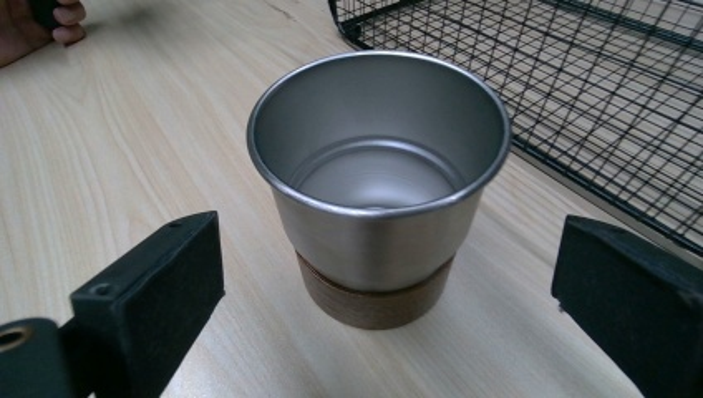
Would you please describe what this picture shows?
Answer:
An empty metal cup with a brown wood-look base stands on a light wood-grain surface between two dark gripper jaws, with a black wire mesh object behind it and part of a hand at the upper left.
Depth reading at the steel cup at <377, 181> in cm?
Answer:
around 16.5 centimetres
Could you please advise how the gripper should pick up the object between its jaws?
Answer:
Close the jaws evenly on opposite sides of its outer wall with gentle pressure, keeping it upright as you lift.
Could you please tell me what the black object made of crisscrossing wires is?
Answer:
It appears to be a black wire mesh basket or rack.
